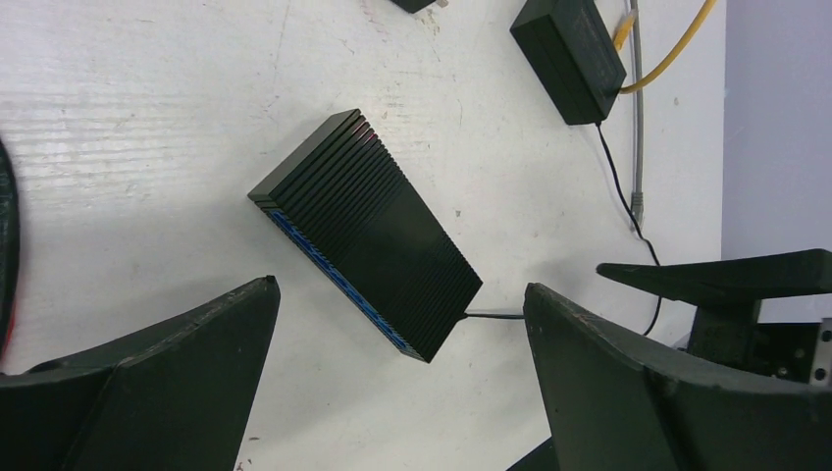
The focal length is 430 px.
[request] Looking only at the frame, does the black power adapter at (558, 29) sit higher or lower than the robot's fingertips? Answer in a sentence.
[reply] In the frame, the black power adapter at (558, 29) appears higher than the robot's fingertips.
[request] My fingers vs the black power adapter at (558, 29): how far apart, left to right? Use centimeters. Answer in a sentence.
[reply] Lining my fingers up with the black power adapter at (558, 29) takes a sideways move of 11 cm to the right.
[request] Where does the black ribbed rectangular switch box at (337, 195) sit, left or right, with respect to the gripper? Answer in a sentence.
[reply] The lateral correction needed for the black ribbed rectangular switch box at (337, 195) is to the left.
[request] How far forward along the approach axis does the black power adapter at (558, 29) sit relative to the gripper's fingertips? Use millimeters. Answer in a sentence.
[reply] The fingertips would draw level with the black power adapter at (558, 29) after a forward move of 227 mm.
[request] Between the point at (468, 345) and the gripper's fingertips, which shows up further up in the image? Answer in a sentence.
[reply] In the image, the gripper's fingertips appear further up.
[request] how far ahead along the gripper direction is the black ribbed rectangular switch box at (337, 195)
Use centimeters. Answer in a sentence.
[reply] The forward offset of the black ribbed rectangular switch box at (337, 195) from the gripper's fingertips along the gripper's pointing direction is 7 cm.
